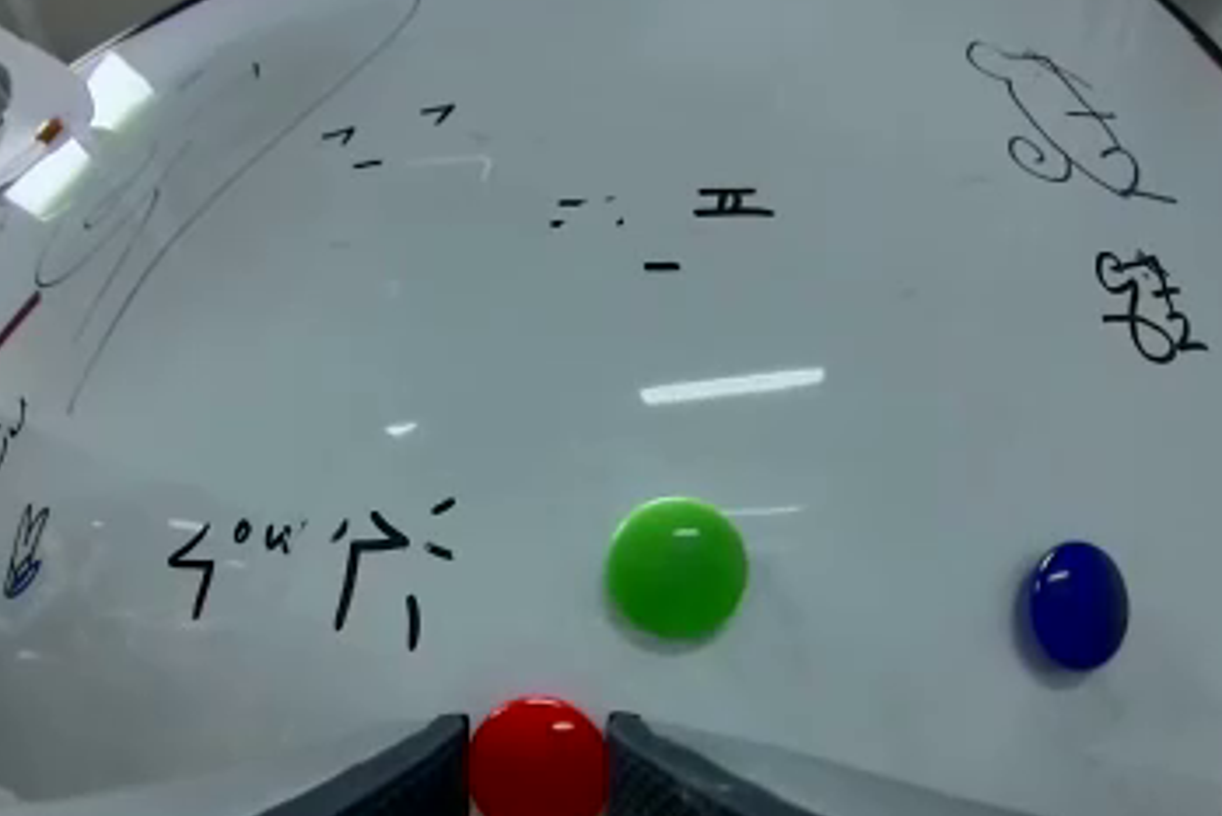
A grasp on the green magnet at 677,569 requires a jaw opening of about 30 mm.
